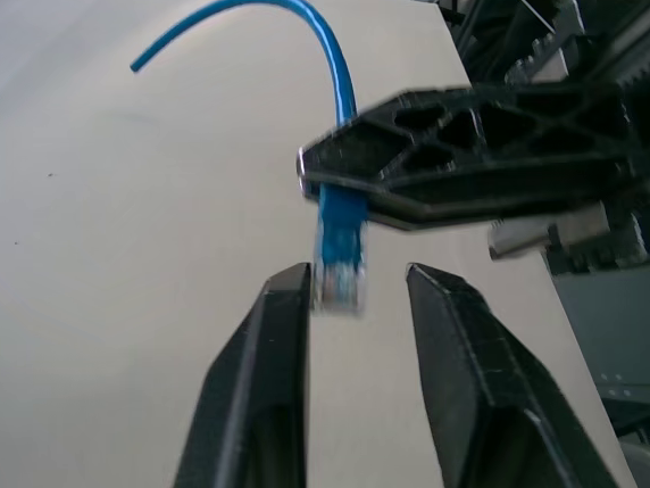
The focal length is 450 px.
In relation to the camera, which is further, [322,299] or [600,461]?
[322,299]

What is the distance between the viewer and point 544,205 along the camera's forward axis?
9.3 cm

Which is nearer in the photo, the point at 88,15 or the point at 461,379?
the point at 461,379

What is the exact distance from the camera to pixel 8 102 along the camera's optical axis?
0.884ft

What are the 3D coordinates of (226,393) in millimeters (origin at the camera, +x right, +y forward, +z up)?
(-14, 63, -21)

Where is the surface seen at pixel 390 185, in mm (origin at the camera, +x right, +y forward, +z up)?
(12, 85, 11)

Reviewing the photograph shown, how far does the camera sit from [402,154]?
0.286 ft

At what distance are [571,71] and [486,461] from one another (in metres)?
0.095

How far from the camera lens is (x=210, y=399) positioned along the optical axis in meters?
0.064

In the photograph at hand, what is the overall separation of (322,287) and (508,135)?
0.049m

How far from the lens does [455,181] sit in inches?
3.36

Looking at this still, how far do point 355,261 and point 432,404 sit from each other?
3.1 centimetres

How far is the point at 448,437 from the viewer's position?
0.071 meters

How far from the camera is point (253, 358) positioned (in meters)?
0.066

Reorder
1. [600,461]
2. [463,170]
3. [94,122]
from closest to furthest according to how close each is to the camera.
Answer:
[600,461], [463,170], [94,122]

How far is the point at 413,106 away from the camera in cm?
9.0

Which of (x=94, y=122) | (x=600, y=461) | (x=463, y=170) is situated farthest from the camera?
(x=94, y=122)

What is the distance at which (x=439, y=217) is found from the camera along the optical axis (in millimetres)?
90

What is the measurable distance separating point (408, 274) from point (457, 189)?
1.9 centimetres

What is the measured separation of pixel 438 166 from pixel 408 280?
0.075ft

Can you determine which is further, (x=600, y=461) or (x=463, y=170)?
(x=463, y=170)

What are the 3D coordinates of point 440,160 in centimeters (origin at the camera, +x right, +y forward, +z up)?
(2.2, 8.8, 1.6)
